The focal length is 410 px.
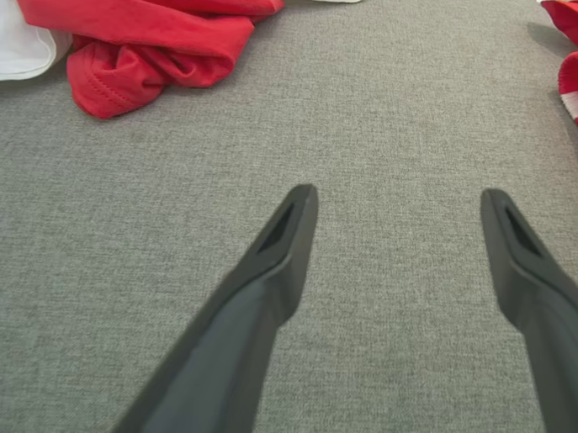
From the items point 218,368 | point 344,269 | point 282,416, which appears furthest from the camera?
point 344,269

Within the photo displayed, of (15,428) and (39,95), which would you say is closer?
(15,428)

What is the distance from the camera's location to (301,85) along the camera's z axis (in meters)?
0.252

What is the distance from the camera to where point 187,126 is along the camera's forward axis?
23.5cm

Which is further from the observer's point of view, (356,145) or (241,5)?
(241,5)

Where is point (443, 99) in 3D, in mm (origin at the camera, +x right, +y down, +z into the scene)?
(97, -74, 241)

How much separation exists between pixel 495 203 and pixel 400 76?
0.192m

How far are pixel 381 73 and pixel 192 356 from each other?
0.231 m

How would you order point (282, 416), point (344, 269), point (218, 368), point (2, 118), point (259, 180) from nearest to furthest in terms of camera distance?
point (218, 368)
point (282, 416)
point (344, 269)
point (259, 180)
point (2, 118)

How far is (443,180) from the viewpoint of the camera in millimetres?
206

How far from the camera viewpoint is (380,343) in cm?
17.1

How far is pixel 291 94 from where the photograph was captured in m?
0.246

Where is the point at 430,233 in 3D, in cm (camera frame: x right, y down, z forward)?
(6.8, 0.9, 19.0)

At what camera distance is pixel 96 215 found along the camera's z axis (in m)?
0.207

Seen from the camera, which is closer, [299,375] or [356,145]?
[299,375]

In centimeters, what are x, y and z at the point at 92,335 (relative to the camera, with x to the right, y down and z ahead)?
(-7.4, 4.6, 18.1)

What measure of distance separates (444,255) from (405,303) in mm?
31

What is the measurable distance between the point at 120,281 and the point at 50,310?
27 millimetres

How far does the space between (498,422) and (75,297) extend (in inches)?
6.99

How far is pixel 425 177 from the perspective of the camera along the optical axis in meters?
0.207

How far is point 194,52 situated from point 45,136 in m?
0.087

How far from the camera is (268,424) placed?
163 millimetres

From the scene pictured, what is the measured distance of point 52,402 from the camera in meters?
0.174
